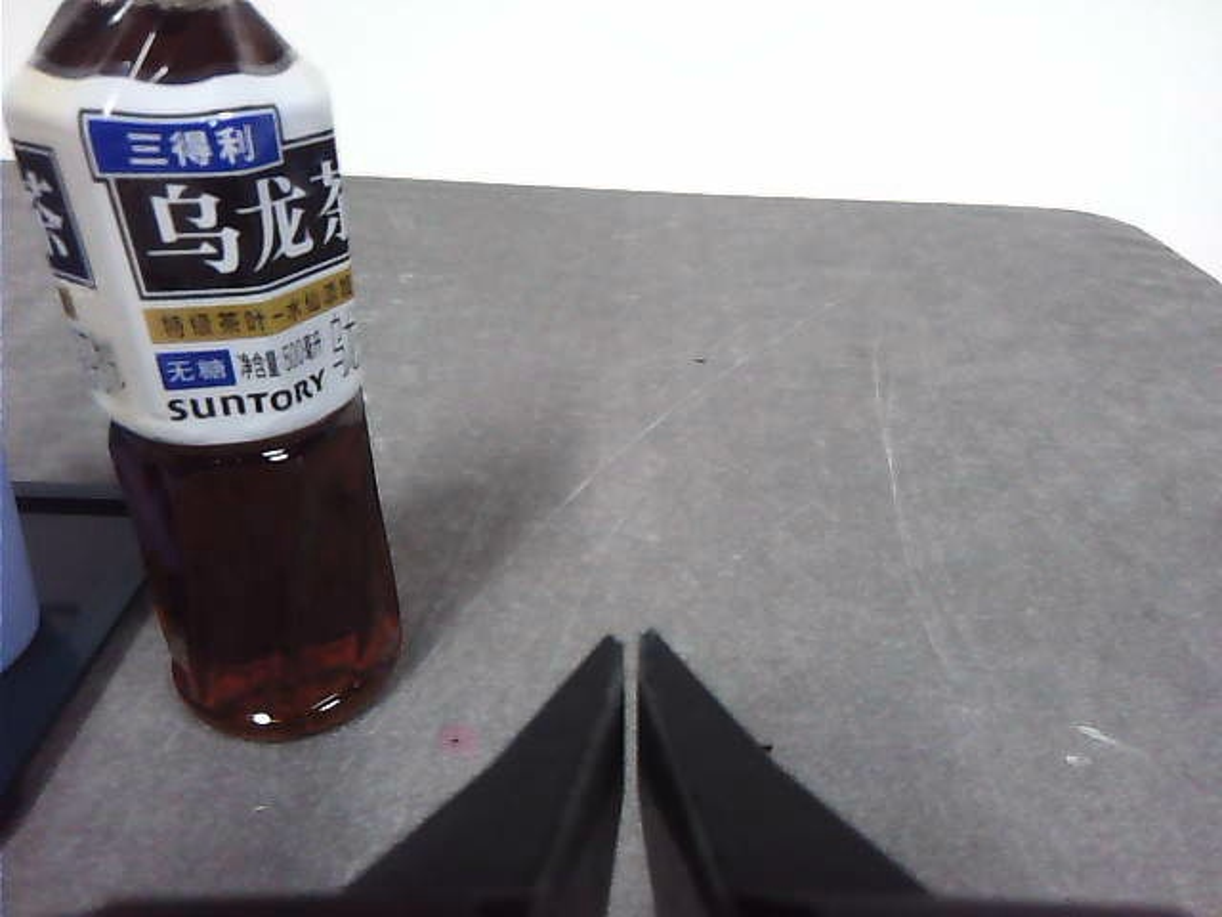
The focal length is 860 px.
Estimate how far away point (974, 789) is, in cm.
24.1
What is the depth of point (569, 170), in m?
0.683
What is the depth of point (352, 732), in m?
0.248
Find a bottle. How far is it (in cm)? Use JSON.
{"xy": [172, 134], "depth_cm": 15.4}
